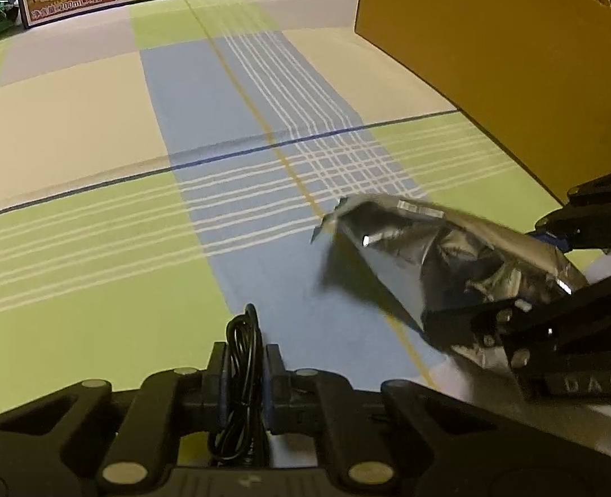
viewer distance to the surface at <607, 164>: 234mm
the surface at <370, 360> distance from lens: 188mm
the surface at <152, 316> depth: 186mm
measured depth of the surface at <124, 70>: 317mm
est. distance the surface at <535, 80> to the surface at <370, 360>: 237mm
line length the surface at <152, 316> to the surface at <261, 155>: 130mm
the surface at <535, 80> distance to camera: 262mm
